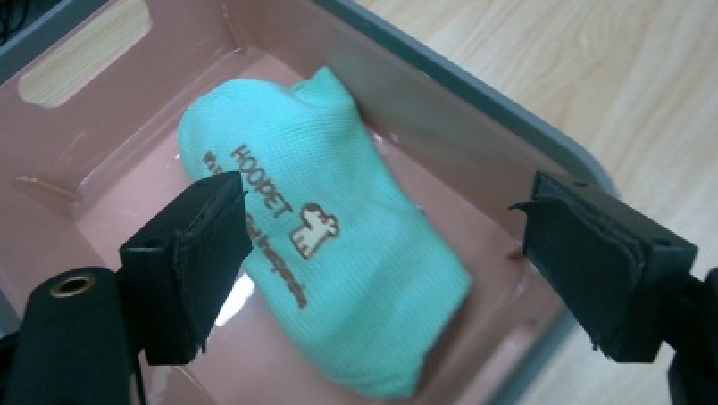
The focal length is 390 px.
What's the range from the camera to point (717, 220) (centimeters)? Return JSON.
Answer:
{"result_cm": 21}
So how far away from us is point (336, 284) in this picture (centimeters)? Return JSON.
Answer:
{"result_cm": 18}
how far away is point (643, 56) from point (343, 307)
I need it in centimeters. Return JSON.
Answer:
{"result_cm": 25}
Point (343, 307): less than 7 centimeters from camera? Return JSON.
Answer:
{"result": false}
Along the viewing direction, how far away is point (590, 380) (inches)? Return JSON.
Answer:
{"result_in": 8}
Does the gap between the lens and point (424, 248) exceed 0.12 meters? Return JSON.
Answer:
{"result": true}
